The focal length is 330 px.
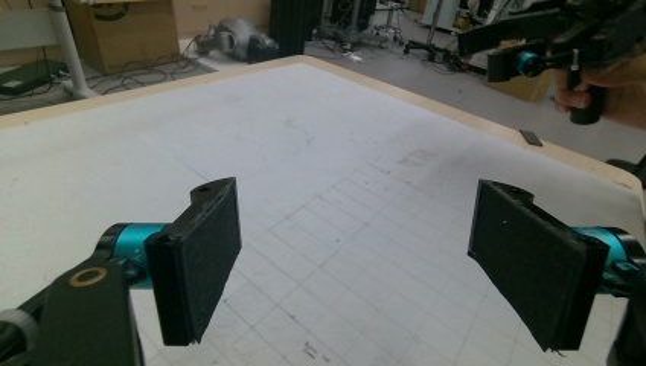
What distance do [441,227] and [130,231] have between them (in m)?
0.240

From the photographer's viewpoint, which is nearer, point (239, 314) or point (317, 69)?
point (239, 314)

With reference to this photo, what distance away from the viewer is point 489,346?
0.191 m

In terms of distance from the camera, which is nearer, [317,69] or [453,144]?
[453,144]

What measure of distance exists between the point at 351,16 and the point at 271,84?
9.747ft

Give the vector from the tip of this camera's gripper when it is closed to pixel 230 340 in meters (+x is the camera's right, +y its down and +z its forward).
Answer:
(-0.059, 0.076, 0.061)

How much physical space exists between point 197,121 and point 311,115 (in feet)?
0.440

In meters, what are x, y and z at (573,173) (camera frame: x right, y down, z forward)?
(0.290, -0.012, 0.380)

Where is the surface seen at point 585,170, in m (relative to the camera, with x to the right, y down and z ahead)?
(0.321, -0.016, 0.401)

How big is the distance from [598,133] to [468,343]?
2862 millimetres

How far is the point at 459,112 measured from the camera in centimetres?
51.9

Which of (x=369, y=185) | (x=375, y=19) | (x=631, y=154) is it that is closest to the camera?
(x=369, y=185)

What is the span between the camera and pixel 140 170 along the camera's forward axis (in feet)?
0.919

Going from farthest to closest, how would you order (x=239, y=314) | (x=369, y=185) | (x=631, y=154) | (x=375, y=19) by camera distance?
(x=375, y=19) > (x=631, y=154) > (x=369, y=185) > (x=239, y=314)

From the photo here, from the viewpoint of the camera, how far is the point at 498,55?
0.250 metres

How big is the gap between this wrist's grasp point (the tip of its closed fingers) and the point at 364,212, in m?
0.163

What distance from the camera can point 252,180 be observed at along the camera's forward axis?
0.289 metres

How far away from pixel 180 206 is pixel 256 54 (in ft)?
7.632

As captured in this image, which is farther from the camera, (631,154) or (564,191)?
(631,154)

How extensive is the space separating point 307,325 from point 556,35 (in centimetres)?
33.0

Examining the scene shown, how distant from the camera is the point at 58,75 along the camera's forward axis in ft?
5.781

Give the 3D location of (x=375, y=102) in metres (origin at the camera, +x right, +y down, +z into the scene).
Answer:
(0.075, -0.115, 0.474)

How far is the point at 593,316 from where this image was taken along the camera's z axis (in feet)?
0.716

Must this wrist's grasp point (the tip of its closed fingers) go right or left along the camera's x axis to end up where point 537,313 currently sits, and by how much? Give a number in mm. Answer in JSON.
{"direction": "right", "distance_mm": 39}

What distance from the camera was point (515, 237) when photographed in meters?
0.083

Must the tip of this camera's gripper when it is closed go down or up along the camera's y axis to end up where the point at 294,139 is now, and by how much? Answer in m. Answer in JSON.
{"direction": "up", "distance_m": 0.054}

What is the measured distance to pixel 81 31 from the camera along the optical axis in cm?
190.4
